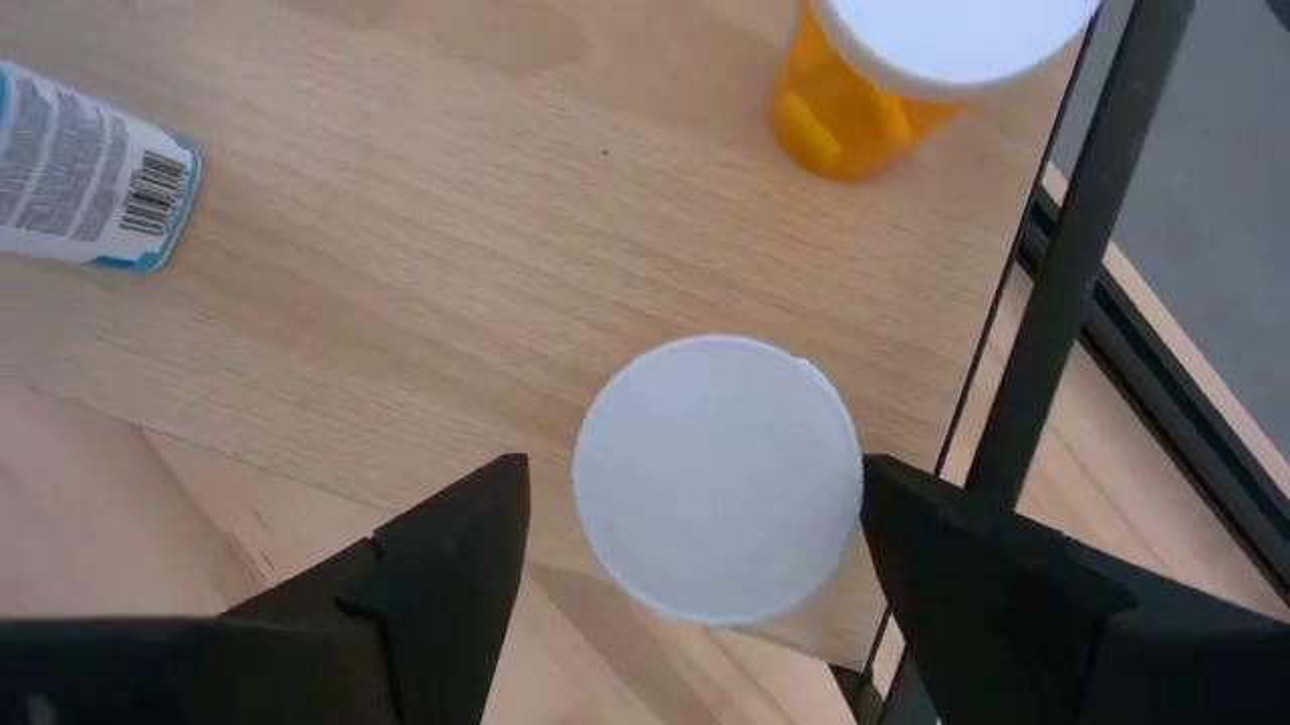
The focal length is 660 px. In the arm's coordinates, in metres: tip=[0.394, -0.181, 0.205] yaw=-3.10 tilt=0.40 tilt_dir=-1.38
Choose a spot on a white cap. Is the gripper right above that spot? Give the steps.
White cap: at (718, 472)
Where the gripper would land: (703, 476)
Error right in the picture ≈ 0.002 m
Error up in the picture ≈ 0.002 m
Picture right, in the arm's axes = (cos(yaw), sin(yaw)) = (cos(-3.10), sin(-3.10)) = (-0.999, -0.042)
Picture up, in the arm's axes = (-sin(yaw), cos(yaw)) = (0.042, -0.999)
Move = error right · picture right + error up · picture up = 0.002 · (-0.999, -0.042) + 0.002 · (0.042, -0.999) = (-0.002, -0.002) m
Goal = tip + move = (0.394, -0.181) + (-0.002, -0.002) = (0.392, -0.183) m
Length of the move = √((-0.002)² + (-0.002)²) = 0.003 m
Lined up (within 0.02 m)? 0.003 < 0.02, so yes
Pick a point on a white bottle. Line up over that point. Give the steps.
White bottle: at (101, 174)
Where the gripper would land: (703, 476)
Error right in the picture ≈ -0.129 m
Error up in the picture ≈ 0.061 m
Picture right, in the arm's axes = (cos(yaw), sin(yaw)) = (cos(-3.10), sin(-3.10)) = (-0.999, -0.042)
Picture up, in the arm's axes = (-sin(yaw), cos(yaw)) = (0.042, -0.999)
Move = error right · picture right + error up · picture up = -0.129 · (-0.999, -0.042) + 0.061 · (0.042, -0.999) = (0.131, -0.056) m
Goal = tip + move = (0.394, -0.181) + (0.131, -0.056) = (0.525, -0.237) m
Length of the move = √(0.131² + (-0.056)²) = 0.142 m
Lined up before the move (within 0.02 m)? 0.142 ≥ 0.02, so no
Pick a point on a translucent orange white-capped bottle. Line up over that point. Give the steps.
Translucent orange white-capped bottle: at (893, 59)
Where the gripper would land: (703, 476)
Error right in the picture ≈ 0.029 m
Error up in the picture ≈ 0.065 m
Picture right, in the arm's axes = (cos(yaw), sin(yaw)) = (cos(-3.10), sin(-3.10)) = (-0.999, -0.042)
Picture up, in the arm's axes = (-sin(yaw), cos(yaw)) = (0.042, -0.999)
Move = error right · picture right + error up · picture up = 0.029 · (-0.999, -0.042) + 0.065 · (0.042, -0.999) = (-0.026, -0.066) m
Goal = tip + move = (0.394, -0.181) + (-0.026, -0.066) = (0.368, -0.247) m
Length of the move = √((-0.026)² + (-0.066)²) = 0.071 m
Lined up before the move (within 0.02 m)? 0.071 ≥ 0.02, so no
